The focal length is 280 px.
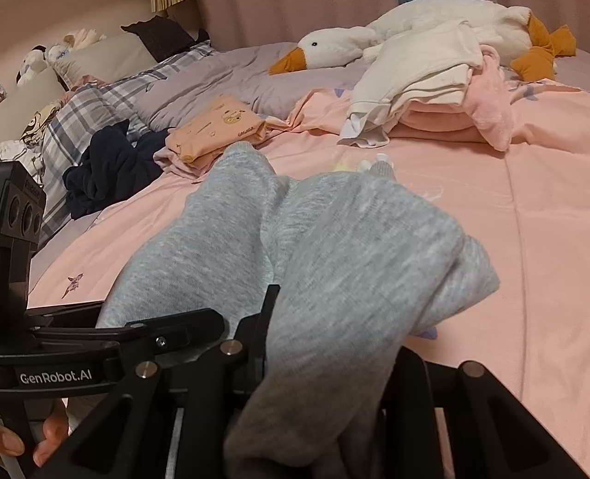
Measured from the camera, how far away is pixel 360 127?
0.413 m

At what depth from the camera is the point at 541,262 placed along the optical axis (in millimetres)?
195

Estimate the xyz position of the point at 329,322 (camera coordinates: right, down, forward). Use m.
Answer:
(0.009, 0.022, 0.073)

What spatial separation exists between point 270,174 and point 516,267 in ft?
0.781

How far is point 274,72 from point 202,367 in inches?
31.80

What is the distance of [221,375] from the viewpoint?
7.2cm

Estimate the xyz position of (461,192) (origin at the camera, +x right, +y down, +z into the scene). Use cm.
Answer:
(20.1, -5.6, 29.6)

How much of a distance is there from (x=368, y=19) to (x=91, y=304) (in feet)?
4.316

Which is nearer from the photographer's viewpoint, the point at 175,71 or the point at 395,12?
the point at 395,12

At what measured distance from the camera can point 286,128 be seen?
551 millimetres

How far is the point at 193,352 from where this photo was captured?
127 millimetres

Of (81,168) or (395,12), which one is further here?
(395,12)

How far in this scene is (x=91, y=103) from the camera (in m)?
0.644

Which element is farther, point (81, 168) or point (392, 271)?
point (81, 168)

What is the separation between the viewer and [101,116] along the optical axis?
25.99 inches

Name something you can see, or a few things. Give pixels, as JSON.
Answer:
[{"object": "bed", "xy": [564, 290]}]

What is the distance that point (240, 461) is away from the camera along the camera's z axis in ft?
0.173

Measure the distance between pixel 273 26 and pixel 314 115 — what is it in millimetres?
1015
